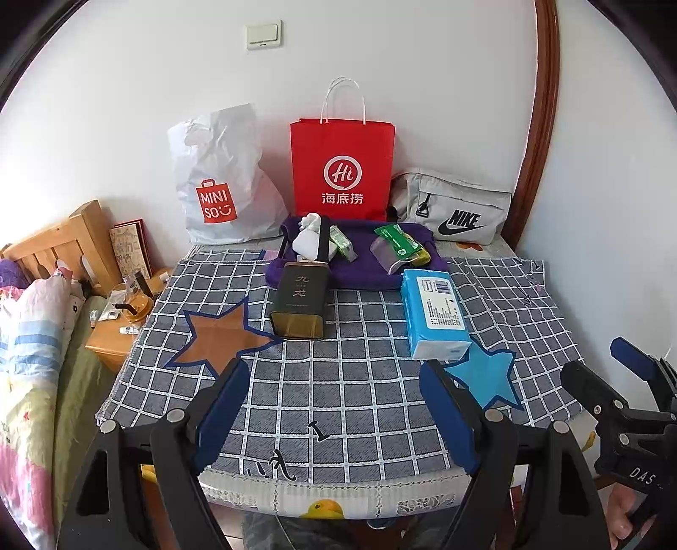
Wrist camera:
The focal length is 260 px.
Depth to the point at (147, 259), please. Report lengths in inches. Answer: 29
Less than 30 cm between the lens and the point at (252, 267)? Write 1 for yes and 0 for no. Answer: 0
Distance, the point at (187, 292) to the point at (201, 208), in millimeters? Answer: 192
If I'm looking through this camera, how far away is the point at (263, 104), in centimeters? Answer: 51
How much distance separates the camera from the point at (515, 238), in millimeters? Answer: 742
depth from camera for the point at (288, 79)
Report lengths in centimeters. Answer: 46
